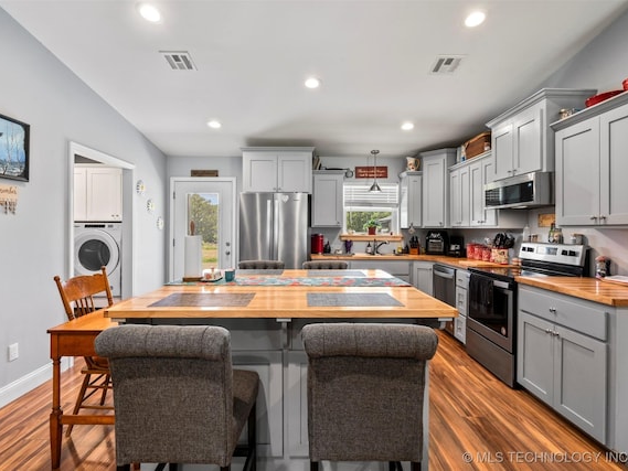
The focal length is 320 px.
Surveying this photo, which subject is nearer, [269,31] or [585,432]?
[585,432]

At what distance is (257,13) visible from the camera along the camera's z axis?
225 cm

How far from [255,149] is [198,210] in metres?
1.53

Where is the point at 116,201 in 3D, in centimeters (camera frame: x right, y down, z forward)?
(-270, -47, 435)

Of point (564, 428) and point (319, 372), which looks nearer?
point (319, 372)

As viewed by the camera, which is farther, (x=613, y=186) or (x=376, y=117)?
(x=376, y=117)

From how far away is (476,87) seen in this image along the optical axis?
10.5 feet

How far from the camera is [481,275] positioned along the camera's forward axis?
307 cm

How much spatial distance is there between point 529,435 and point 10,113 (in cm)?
430

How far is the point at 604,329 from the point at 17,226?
13.2ft

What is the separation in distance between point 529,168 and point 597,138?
2.15ft

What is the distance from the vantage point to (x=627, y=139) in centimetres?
204

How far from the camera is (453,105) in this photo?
355cm

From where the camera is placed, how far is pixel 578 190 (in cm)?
243

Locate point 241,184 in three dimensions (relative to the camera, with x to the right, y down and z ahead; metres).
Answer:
(-1.23, -0.85, 5.38)

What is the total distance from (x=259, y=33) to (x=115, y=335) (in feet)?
7.71

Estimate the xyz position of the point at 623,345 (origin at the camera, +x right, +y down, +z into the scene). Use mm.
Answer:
(1690, 604, 1772)

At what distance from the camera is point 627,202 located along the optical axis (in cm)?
206

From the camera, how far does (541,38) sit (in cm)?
252

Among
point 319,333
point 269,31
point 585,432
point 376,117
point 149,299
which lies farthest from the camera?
point 376,117

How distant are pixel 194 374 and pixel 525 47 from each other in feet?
10.8

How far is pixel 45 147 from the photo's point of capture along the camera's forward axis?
2770 millimetres

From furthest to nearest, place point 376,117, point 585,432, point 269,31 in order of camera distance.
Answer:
point 376,117 > point 269,31 > point 585,432
